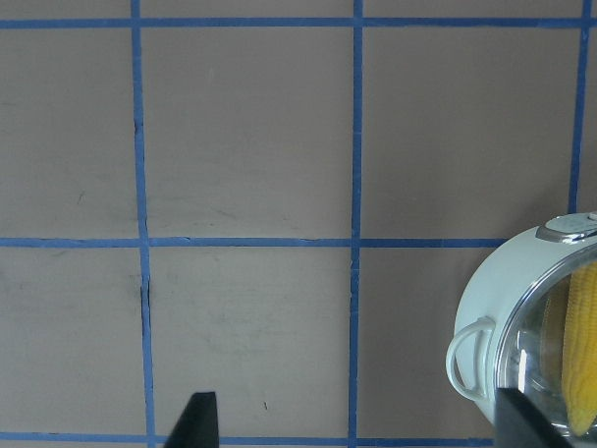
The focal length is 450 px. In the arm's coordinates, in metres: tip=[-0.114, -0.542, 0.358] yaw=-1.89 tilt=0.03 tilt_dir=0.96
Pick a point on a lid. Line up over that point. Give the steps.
Lid: pixel (564, 344)
Where the gripper would land: (335, 256)
Offset right in the image ≈ 0.229 m
Offset up in the image ≈ -0.081 m
Image right, in the arm's axes = (cos(yaw), sin(yaw)) = (cos(-1.89), sin(-1.89)) = (-0.314, -0.949)
Image up, in the arm's axes = (-sin(yaw), cos(yaw)) = (0.949, -0.314)
Move = offset right * image right + offset up * image up = 0.229 * (-0.314, -0.949) + (-0.081) * (0.949, -0.314) = (-0.149, -0.192) m
Target = tip + move = (-0.114, -0.542) + (-0.149, -0.192) = (-0.263, -0.734) m
Length of the move = sqrt((-0.149)^2 + (-0.192)^2) = 0.243 m
Lined up before moving (within 0.02 m)? 0.243 >= 0.02, so no
